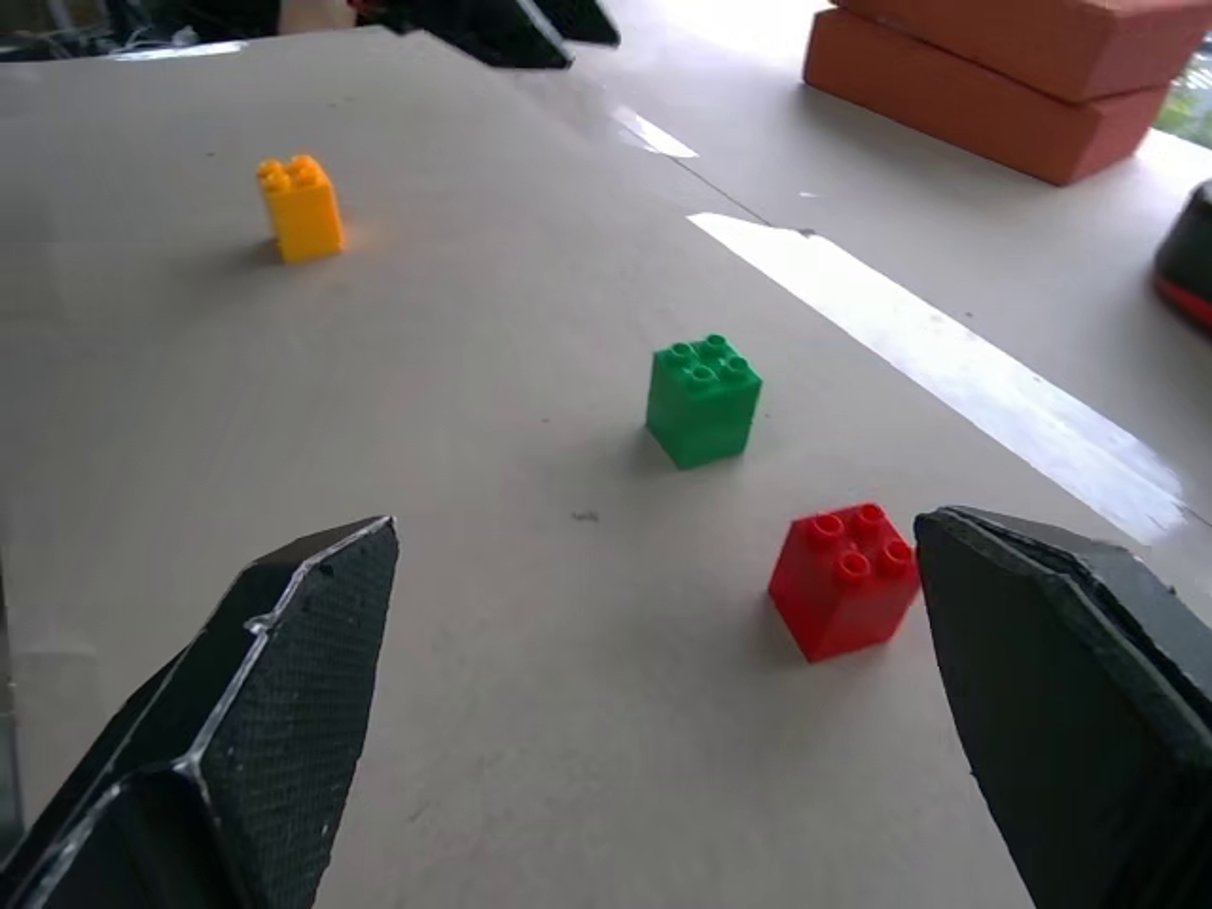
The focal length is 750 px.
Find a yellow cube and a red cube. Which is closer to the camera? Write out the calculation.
Yellow cube: at (300, 197), depth ≈ 37.0 cm
Red cube: at (843, 586), depth ≈ 21.2 cm
Depths: 21.2 < 37.0
Closer: red cube
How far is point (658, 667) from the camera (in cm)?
22.9
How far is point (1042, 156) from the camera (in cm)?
50.8
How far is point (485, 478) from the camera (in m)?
0.285
